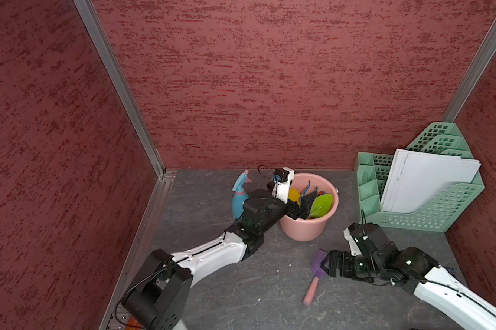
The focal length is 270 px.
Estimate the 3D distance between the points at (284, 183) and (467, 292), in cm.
43.7
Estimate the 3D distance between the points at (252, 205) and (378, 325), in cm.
56.0
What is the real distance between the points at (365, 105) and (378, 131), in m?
0.145
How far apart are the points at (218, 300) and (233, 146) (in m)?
0.632
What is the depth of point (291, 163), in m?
1.237
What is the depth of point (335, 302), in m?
0.868
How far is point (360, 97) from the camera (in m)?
0.983
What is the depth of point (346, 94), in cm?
97.1
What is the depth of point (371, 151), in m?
1.197
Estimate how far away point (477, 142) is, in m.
0.908
